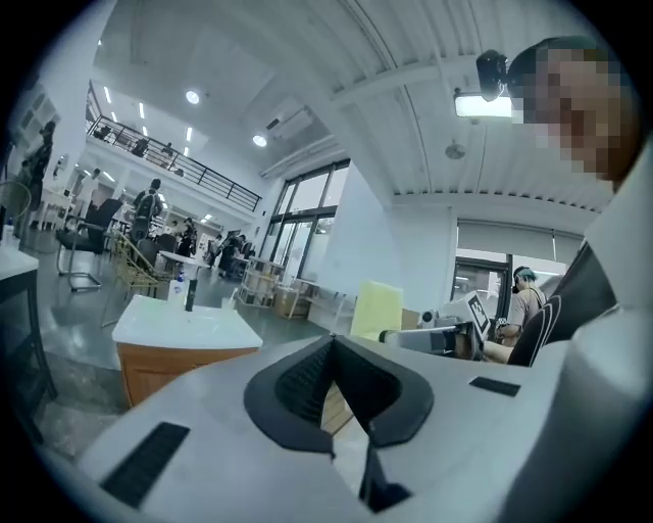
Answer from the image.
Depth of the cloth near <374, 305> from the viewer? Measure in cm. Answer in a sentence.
In camera coordinates, the cloth near <374, 305> has a depth of 15.2 centimeters.

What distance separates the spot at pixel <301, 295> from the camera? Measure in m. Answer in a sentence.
From the viewpoint of this photo, the spot at pixel <301, 295> is 2.765 meters away.

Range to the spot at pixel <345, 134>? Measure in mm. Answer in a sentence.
The z-distance from the camera to the spot at pixel <345, 134> is 1425 millimeters.

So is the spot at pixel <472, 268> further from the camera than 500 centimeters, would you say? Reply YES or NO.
NO.

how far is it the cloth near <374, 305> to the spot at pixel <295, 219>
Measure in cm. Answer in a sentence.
Measured in 3D, the distance from the cloth near <374, 305> to the spot at pixel <295, 219> is 502.4 centimeters.

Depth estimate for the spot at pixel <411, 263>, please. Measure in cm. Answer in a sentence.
Seen from the camera, the spot at pixel <411, 263> lies at a depth of 224.6 centimeters.

